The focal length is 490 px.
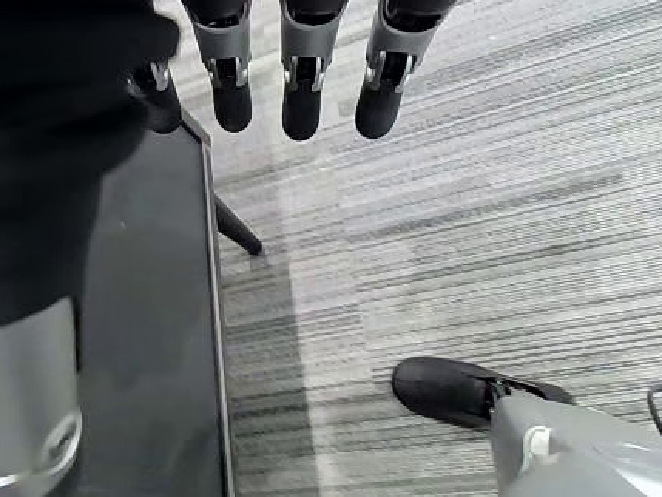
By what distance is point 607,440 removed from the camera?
291mm

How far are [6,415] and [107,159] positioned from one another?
37 millimetres

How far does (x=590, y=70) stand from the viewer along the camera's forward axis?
2.136ft

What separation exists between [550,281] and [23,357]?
0.603 meters

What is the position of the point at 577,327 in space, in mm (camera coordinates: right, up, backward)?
(261, -85, -573)

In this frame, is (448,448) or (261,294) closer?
(448,448)

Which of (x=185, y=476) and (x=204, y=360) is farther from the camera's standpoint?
(x=204, y=360)

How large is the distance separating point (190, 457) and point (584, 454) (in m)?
0.231

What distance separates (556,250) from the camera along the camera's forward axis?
60.0 centimetres

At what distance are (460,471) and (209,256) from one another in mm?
363

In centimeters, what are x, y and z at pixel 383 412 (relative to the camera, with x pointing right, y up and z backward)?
(5.9, -19.2, -59.0)

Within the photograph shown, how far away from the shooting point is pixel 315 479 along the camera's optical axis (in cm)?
58.6

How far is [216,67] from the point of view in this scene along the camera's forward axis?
0.152 meters

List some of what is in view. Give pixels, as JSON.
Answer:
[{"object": "dark panel", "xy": [159, 357]}]

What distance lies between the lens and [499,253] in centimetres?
61.2

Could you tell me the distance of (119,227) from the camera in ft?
0.995

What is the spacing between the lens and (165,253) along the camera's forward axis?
354 millimetres

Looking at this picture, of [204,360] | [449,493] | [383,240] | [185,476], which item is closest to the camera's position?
[185,476]
